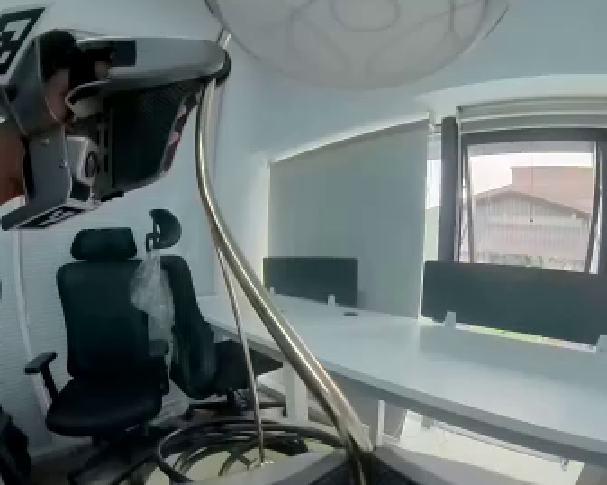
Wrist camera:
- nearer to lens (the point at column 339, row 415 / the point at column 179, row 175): point at column 339, row 415
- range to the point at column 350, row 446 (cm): 8.3
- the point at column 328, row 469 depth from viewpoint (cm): 7.4
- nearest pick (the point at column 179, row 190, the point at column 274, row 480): point at column 274, row 480
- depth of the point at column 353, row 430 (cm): 8.5
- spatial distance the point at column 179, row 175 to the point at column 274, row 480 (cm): 155.2
